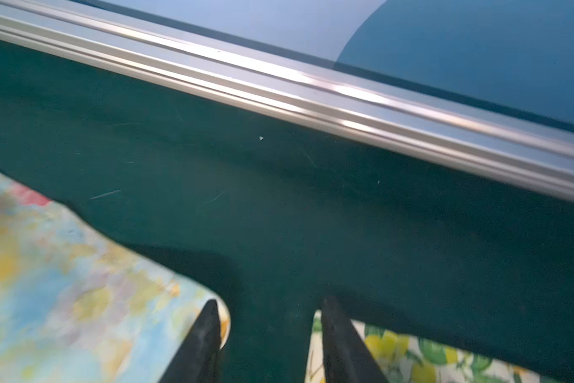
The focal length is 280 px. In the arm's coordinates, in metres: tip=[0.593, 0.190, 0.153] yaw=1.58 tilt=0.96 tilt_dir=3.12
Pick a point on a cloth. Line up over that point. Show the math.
Cloth: pixel (21, 320)
Where the gripper would land: (254, 314)
Error right in the picture ≈ -0.171 m
Error up in the picture ≈ -0.002 m
Picture right, in the arm's axes = (cos(yaw), sin(yaw)) = (cos(1.58), sin(1.58)) = (-0.009, 1.000)
Picture up, in the arm's axes = (-sin(yaw), cos(yaw)) = (-1.000, -0.009)
Move = error right × picture right + error up × picture up = -0.171 × (-0.009, 1.000) + (-0.002) × (-1.000, -0.009) = (0.004, -0.171) m
New position = tip + move = (0.593, 0.190) + (0.004, -0.171) = (0.597, 0.019) m
Length of the move = √(0.004² + (-0.171)²) = 0.171 m
Lined up before the move (within 0.02 m)? 0.171 ≥ 0.02, so no
